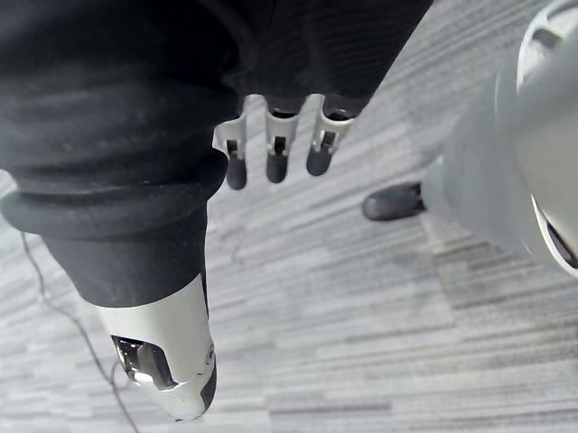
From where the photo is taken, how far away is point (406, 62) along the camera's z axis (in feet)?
1.827

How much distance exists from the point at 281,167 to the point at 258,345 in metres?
0.623

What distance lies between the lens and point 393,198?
1.826 ft

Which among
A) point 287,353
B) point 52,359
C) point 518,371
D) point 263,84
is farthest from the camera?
point 52,359

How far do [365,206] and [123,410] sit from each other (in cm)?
101.9

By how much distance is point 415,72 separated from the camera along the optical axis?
550 millimetres

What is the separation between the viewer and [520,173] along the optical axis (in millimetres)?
167

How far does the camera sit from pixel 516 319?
0.493 meters

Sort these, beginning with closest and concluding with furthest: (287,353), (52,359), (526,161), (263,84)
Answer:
(263,84) → (526,161) → (287,353) → (52,359)

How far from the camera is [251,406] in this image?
714mm

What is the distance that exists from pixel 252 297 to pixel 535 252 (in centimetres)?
60.3

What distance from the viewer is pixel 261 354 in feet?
2.298

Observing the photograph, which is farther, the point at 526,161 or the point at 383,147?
the point at 383,147

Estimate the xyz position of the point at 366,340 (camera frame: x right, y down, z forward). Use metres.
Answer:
(0.187, 0.251, 0.600)

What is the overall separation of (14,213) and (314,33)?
0.071 m

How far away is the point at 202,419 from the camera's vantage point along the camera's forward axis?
2.548ft

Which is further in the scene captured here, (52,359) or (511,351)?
(52,359)

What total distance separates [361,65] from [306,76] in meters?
0.017

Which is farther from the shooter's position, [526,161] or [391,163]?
[391,163]

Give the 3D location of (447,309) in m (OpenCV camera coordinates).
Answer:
(0.329, 0.164, 0.537)

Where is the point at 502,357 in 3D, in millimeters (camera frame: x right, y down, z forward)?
(414, 245, 503)

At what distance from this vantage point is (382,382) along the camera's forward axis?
58.8 cm
